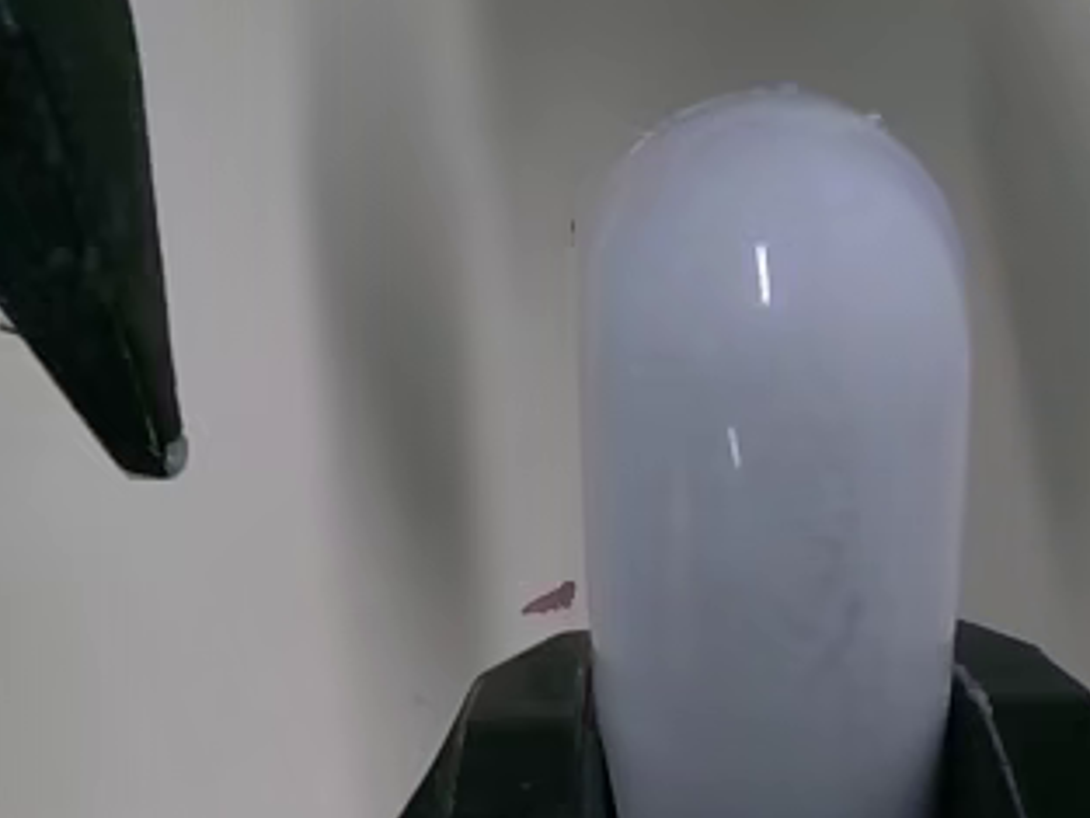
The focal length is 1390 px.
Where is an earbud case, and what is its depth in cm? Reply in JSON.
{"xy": [771, 496], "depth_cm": 6.8}
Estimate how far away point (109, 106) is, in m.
0.086
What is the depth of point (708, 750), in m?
0.072
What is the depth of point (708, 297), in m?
0.068
